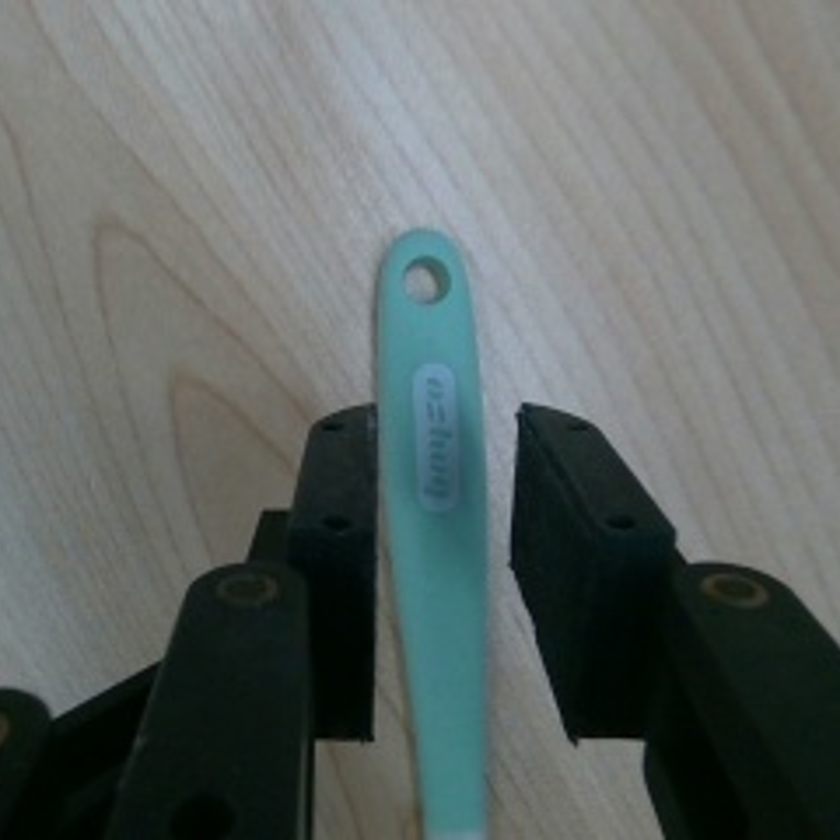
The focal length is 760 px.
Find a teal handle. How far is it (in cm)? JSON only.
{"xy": [432, 467], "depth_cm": 13.1}
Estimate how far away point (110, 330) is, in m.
0.13
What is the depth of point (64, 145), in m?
0.12
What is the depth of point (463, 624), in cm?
13.5
